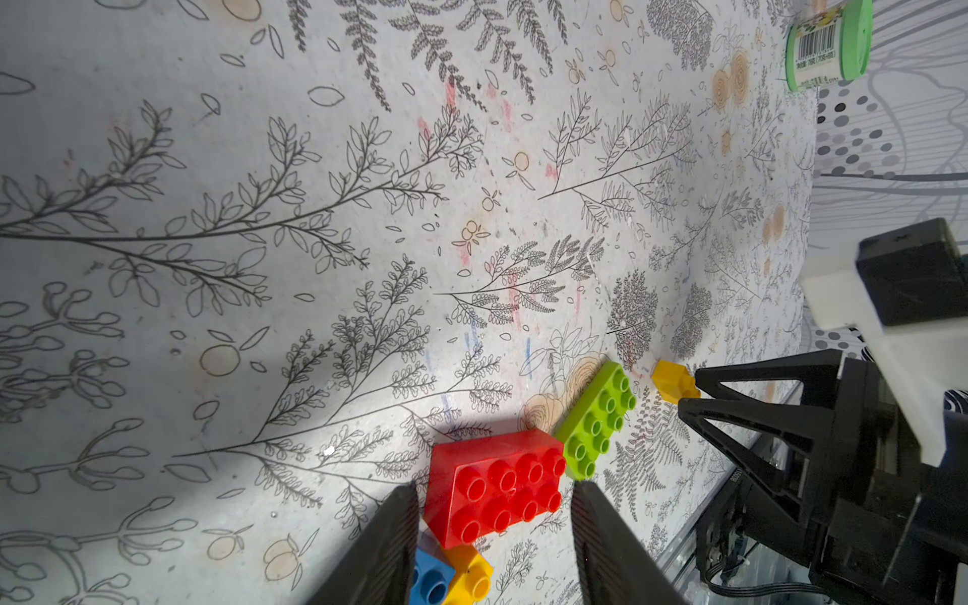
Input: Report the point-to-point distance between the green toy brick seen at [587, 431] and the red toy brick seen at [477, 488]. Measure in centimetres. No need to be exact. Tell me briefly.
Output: Straight line: 8cm.
